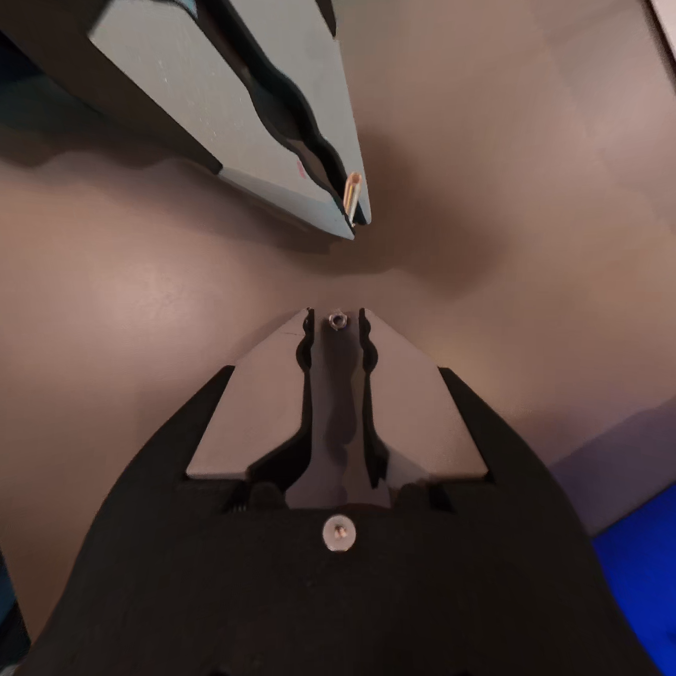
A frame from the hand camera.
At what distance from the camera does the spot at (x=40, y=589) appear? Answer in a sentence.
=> The depth of the spot at (x=40, y=589) is 5.8 in.
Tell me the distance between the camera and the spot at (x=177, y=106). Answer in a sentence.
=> The spot at (x=177, y=106) appears at a camera distance of 3.5 in.
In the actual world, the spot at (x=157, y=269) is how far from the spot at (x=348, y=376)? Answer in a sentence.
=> Measured point to point, the spot at (x=157, y=269) and the spot at (x=348, y=376) are 5.0 in apart.
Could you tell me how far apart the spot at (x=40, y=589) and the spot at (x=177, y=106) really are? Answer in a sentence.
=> The 3D distance between the spot at (x=40, y=589) and the spot at (x=177, y=106) comes to 9.3 in.
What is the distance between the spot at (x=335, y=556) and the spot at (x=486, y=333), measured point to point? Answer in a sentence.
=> In the real scene, the spot at (x=335, y=556) and the spot at (x=486, y=333) are separated by 6.1 in, point to point.
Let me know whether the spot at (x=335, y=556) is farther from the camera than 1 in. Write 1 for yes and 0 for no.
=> 1
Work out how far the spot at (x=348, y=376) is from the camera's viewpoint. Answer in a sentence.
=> The camera sees the spot at (x=348, y=376) at a depth of 6.4 in.
